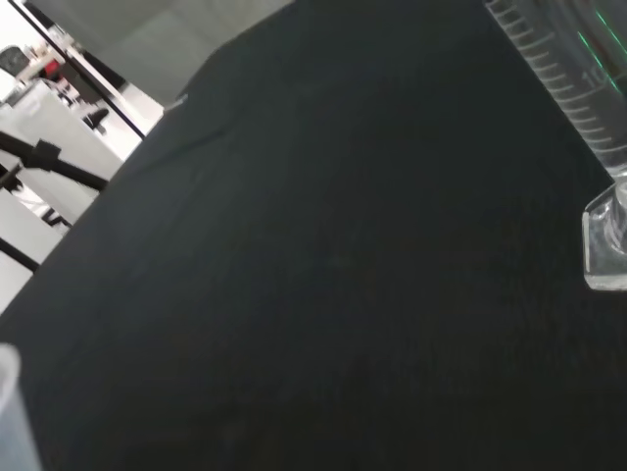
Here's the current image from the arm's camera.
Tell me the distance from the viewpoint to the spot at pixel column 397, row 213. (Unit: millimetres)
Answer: 336 millimetres.
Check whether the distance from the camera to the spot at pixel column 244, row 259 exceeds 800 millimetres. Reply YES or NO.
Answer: NO.
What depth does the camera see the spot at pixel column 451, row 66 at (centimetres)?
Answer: 42.5 centimetres.
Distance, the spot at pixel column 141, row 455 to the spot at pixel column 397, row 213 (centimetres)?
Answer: 19.0 centimetres.
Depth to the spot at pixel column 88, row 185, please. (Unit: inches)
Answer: 32.4 inches.
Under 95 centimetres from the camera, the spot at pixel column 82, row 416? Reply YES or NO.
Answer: YES.
